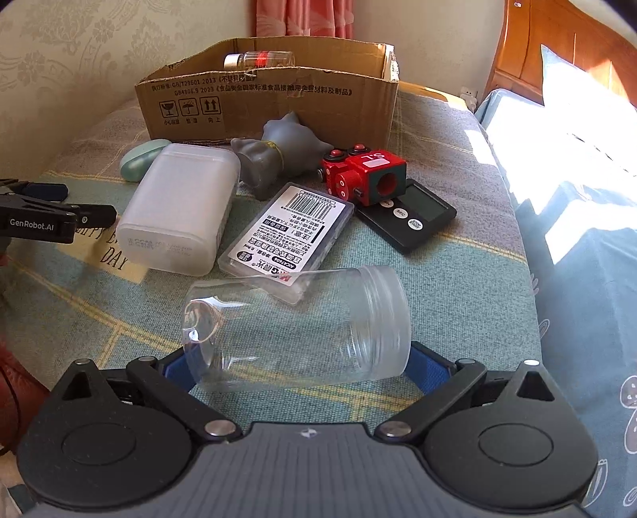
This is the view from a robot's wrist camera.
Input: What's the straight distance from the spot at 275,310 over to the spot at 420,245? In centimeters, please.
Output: They're about 13.3 cm apart.
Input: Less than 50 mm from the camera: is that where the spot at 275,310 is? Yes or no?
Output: No
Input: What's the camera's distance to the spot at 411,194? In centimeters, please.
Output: I'd say 21.9 cm.
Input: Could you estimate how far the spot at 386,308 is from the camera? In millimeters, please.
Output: Around 108 mm.
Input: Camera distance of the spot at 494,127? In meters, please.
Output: The depth is 0.907 m.
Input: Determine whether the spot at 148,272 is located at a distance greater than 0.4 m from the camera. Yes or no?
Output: No
